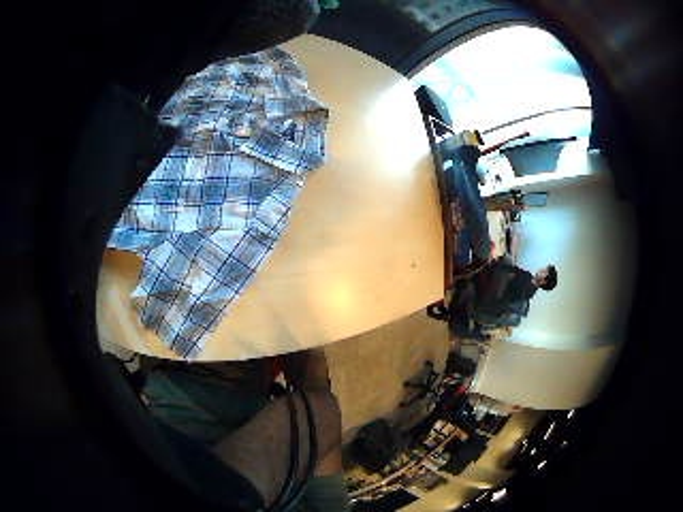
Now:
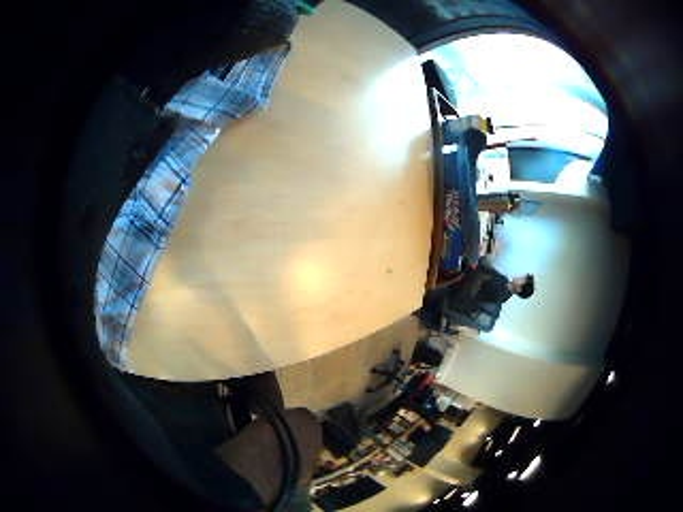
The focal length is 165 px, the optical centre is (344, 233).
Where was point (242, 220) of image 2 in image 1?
[314, 231]
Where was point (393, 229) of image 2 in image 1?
[410, 233]
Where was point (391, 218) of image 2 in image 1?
[407, 225]
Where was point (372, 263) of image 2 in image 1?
[398, 259]
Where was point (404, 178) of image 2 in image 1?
[413, 194]
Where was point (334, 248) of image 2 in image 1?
[370, 248]
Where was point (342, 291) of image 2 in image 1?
[379, 279]
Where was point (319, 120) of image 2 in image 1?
[350, 164]
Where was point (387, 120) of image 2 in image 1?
[394, 153]
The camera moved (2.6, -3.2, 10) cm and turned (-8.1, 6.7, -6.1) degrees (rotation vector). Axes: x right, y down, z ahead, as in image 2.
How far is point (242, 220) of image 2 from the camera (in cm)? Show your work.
Same point in image 1: (314, 231)
Lens distortion: too large to triangulate
Depth ≈ 14.4 cm
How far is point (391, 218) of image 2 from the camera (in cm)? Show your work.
Same point in image 1: (407, 225)
Lens distortion: small
With the camera's turn undone = (407, 225) rotated by (8.1, -6.7, 6.1) degrees = (388, 208)
Shift in y = 208 - 218 = -10 px
Pixels from centre = 208 - 233 = -25 px
Depth = (focal length · move down - pixels from centre · move ahead) / shift = (165 · (-3.2) - (-25) · 10) / (-10) = (-528 - (-250)) / (-10) = -278 / (-10) = 27.8 cm
